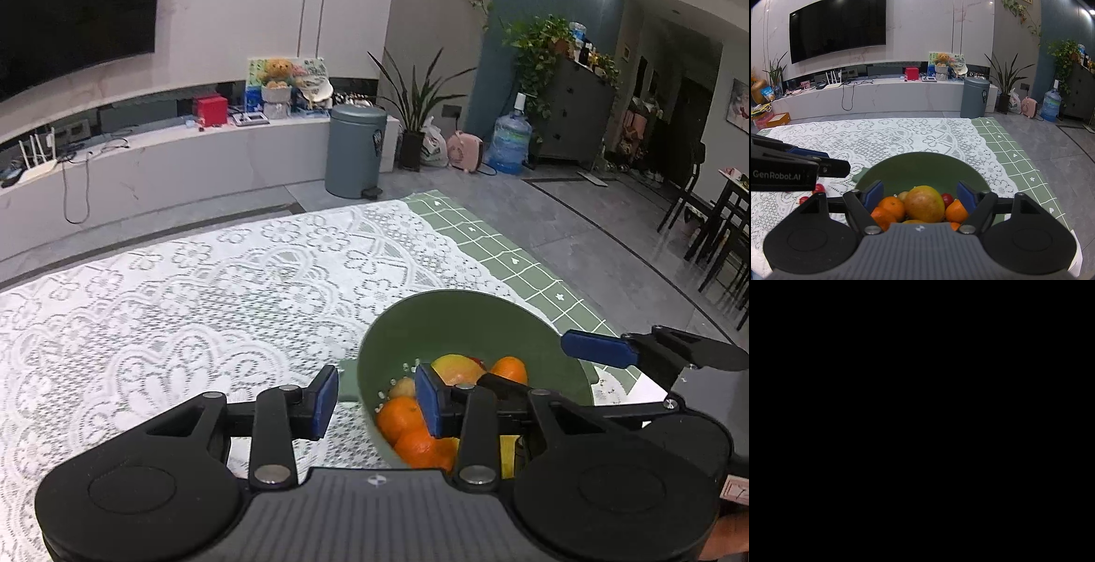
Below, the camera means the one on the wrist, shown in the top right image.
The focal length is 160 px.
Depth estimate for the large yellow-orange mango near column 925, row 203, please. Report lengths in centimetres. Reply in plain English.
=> Its depth is about 22.3 cm.
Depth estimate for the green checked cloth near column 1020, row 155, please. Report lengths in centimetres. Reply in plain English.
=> Its depth is about 40.4 cm.
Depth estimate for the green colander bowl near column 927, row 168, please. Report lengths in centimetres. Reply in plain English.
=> Its depth is about 28.7 cm.
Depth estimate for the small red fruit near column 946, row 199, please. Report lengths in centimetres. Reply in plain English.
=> Its depth is about 26.2 cm.
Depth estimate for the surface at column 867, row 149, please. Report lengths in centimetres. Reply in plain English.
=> Its depth is about 42.1 cm.
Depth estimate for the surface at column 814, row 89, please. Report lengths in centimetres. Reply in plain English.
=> Its depth is about 147.7 cm.
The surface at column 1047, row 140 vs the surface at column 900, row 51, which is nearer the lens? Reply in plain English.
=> It looks like the surface at column 1047, row 140 is nearer.
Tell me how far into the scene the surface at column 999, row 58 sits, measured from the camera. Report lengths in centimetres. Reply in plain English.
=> I'd estimate 155.2 cm.
